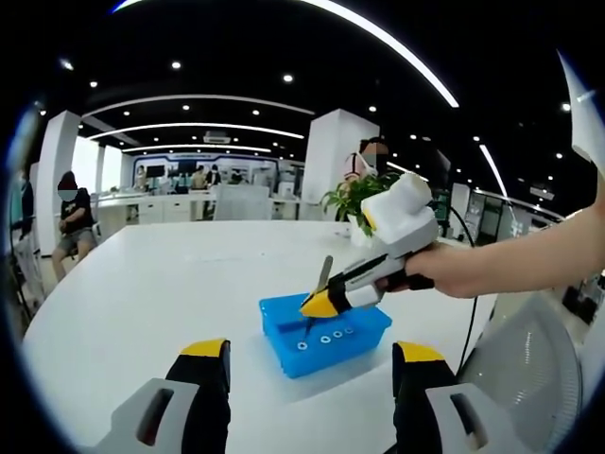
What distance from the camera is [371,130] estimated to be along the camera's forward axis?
2.948m

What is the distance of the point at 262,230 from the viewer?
92.6 centimetres

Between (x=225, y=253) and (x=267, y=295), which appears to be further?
(x=225, y=253)

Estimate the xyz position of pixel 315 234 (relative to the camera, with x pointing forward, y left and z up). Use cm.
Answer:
(97.4, -1.4, 5.6)

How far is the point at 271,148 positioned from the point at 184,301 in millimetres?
5042

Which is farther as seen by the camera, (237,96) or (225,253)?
(237,96)

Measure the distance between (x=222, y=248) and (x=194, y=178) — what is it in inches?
182.45

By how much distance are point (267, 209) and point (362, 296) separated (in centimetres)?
170.4

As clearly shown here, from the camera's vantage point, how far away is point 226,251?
60.2cm

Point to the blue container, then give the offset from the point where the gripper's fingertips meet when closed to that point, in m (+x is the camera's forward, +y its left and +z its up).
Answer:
[285, 357], offset (0.083, 0.035, -0.069)

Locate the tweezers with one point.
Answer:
(323, 272)

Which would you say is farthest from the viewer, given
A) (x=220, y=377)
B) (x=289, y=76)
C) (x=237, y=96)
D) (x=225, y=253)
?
(x=237, y=96)

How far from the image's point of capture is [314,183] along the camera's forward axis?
3344mm

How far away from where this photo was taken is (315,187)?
3.323 meters

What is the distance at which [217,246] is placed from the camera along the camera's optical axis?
2.078 feet

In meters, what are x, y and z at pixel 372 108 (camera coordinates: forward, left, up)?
(2.702, -1.035, 2.348)

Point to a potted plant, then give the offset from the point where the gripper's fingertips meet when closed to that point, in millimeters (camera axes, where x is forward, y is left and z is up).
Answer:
(352, 198), offset (658, -156, 249)

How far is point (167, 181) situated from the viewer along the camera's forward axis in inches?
146.21

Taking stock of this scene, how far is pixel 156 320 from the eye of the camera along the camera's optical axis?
9.61 inches

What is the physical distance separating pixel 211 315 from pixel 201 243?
0.425 meters
